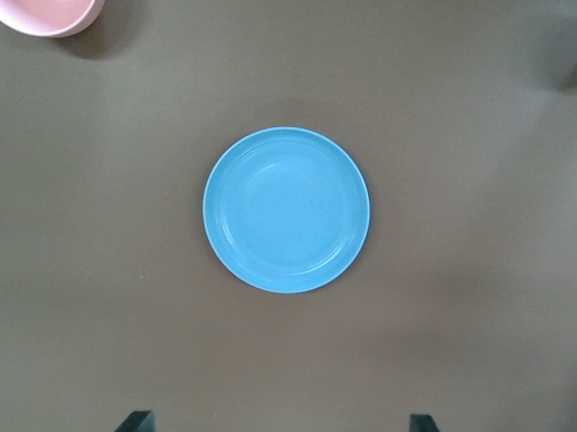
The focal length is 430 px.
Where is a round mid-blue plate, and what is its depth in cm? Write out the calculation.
Position in the image: (285, 201)
Opposite edges: (286, 127), (286, 293)
Span in pixels = 293 − 127 = 166 px
Physical span ≈ 20.1 cm
Depth = focal length × physical span ÷ span in pixels = 430 × 20.1 ÷ 166 = 52.1 cm
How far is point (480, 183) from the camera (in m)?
0.530
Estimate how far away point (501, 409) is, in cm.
60.6
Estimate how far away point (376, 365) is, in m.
0.590
